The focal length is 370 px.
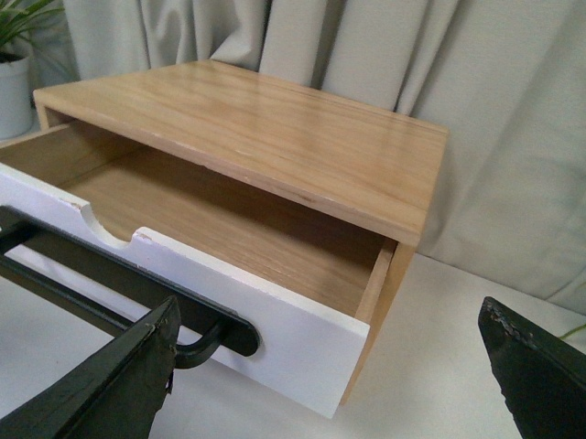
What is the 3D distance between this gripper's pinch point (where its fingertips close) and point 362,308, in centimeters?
11.2

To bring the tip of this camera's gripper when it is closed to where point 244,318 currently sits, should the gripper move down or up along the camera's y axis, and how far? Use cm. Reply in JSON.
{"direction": "down", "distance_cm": 2.9}

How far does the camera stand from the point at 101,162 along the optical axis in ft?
1.31

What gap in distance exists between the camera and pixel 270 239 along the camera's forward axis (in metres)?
0.34

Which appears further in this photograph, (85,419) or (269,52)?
(269,52)

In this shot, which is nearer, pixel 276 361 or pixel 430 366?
pixel 276 361

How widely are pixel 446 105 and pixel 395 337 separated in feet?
0.95

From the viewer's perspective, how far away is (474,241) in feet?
1.73

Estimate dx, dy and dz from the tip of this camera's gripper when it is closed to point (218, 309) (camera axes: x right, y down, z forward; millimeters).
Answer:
(-49, 24, 97)

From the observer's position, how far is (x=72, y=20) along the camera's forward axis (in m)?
0.59

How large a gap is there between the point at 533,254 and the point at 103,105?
555mm

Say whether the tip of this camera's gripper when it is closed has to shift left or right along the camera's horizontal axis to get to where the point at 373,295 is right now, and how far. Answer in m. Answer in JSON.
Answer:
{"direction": "right", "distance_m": 0.040}

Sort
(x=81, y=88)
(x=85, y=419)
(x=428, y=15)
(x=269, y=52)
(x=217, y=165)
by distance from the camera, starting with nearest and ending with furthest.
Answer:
(x=85, y=419)
(x=217, y=165)
(x=81, y=88)
(x=428, y=15)
(x=269, y=52)

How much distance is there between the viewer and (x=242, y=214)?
369mm

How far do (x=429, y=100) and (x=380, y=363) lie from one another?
1.053ft

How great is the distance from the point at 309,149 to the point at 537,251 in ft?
1.26

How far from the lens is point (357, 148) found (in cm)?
34.0

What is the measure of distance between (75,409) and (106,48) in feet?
2.22

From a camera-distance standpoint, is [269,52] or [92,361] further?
[269,52]

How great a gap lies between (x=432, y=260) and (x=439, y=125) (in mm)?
226

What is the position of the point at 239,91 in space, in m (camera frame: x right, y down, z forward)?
(-0.064, -0.157, 0.429)

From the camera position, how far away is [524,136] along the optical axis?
1.426 ft

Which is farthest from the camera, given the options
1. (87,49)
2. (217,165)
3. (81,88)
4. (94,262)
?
(87,49)

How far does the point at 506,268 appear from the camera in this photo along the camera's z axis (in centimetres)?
53.0

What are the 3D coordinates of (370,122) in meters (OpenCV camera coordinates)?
(0.087, -0.116, 0.413)

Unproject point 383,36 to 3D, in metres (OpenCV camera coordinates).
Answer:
(0.105, -0.221, 0.426)

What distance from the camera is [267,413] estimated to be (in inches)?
13.15
